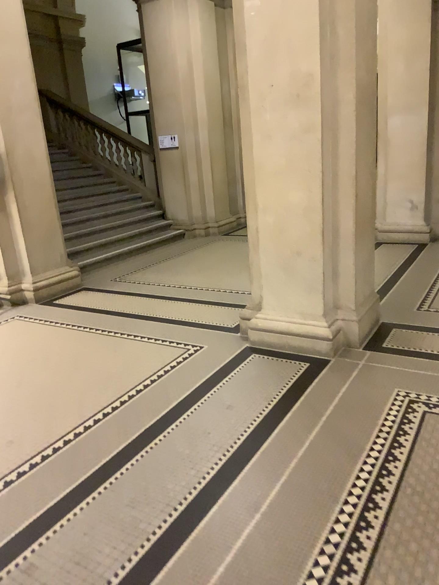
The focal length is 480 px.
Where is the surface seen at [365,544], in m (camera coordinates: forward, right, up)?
(1.95, 0.59, -1.04)

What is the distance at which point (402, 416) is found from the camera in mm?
2799

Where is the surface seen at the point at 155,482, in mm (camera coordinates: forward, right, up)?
(2416, -314, -978)

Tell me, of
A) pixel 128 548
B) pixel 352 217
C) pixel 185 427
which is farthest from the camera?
pixel 352 217

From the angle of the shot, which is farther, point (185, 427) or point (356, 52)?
point (356, 52)

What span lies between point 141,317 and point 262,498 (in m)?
2.82

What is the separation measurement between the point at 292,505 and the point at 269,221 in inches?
82.0

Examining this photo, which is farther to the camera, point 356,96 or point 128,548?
point 356,96

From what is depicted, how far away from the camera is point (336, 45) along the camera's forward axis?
3.22 m

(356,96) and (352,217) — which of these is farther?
(352,217)

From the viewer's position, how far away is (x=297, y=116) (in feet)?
11.0

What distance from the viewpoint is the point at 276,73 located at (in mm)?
3326

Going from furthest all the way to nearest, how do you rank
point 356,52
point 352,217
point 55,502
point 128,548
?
point 352,217 > point 356,52 > point 55,502 > point 128,548

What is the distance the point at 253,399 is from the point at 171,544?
4.01ft

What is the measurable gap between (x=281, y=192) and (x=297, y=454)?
1.86 metres

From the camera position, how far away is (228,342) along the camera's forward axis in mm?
4105

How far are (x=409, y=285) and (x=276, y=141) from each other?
231 cm

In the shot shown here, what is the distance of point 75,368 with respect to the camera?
3.81 metres

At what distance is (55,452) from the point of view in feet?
8.95

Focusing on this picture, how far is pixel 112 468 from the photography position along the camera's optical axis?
2.56m

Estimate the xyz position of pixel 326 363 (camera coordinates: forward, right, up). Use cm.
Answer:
(353, 79, -56)

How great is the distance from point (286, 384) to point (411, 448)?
37.8 inches

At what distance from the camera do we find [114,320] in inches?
189
